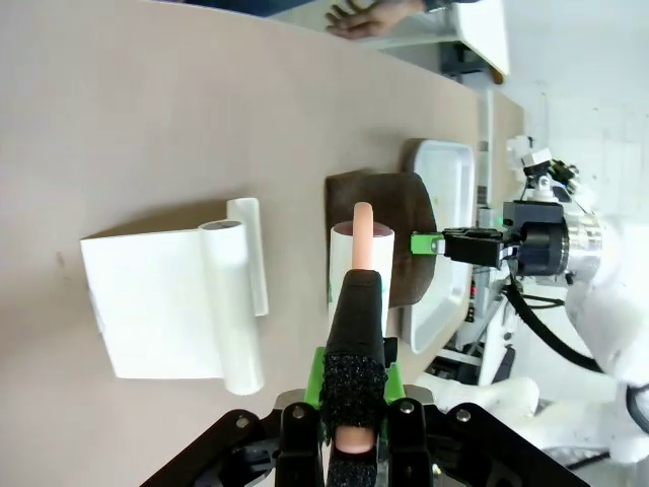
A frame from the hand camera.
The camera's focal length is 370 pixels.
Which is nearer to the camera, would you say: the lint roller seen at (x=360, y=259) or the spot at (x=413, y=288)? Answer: lint roller seen at (x=360, y=259)
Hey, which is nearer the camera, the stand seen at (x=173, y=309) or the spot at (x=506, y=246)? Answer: stand seen at (x=173, y=309)
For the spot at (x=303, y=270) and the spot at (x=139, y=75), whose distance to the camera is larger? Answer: spot at (x=303, y=270)
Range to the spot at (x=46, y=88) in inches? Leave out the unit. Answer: 6.4
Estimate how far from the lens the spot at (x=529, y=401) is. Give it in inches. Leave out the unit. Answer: 30.0
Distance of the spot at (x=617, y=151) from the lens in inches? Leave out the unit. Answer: 97.4
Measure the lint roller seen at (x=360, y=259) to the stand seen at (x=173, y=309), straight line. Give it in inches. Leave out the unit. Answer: 4.7
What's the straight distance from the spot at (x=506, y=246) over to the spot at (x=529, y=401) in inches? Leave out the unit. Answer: 25.1
